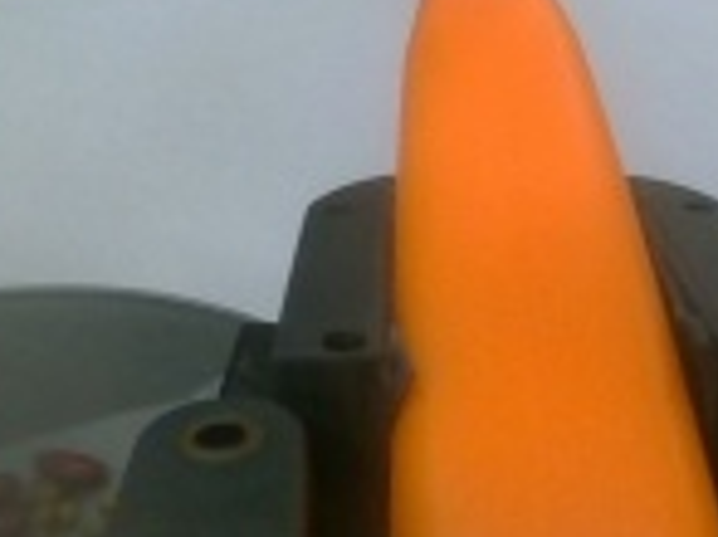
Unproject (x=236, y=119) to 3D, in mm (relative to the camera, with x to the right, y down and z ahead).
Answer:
(-36, -45, 319)

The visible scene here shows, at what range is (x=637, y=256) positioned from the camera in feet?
0.295

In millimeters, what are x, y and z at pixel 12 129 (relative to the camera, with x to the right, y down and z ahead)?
(-109, -44, 339)

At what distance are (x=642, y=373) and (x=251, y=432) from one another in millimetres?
30

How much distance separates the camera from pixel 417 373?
83 millimetres

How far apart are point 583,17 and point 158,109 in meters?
0.137

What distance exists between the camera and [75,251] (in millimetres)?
276

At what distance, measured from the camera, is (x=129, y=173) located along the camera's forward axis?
0.304 meters

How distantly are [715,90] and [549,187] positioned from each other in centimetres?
20.8

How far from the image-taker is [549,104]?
110mm

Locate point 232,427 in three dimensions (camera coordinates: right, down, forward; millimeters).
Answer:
(-9, 11, 74)

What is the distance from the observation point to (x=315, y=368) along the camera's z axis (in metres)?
0.079

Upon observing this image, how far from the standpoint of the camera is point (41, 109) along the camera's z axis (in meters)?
0.348

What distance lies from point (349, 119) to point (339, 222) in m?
0.205

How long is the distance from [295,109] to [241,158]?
27 millimetres

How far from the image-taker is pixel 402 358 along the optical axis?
84 mm

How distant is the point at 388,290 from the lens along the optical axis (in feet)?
0.295
